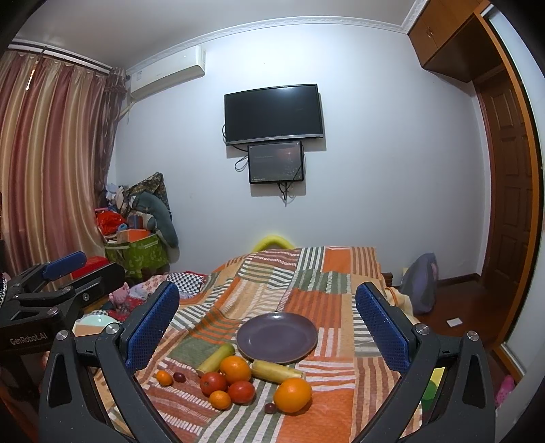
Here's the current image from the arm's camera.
Euclidean distance the surface at (137,83) to the surface at (429,314)	3.27 metres
Euclidean distance the surface at (139,354) to the surface at (288,49)	2.00 metres
Euclidean distance the surface at (331,258) to the surface at (357,188)	0.84 metres
sensor-to-surface at (288,49) distance	1.31 metres
the surface at (429,314) distance from viewpoint	1.13 metres
the surface at (137,83) camera depth	1.45 metres
deeper of the surface at (139,354) and the surface at (357,188)	the surface at (357,188)
depth at the surface at (297,174)	1.43 metres
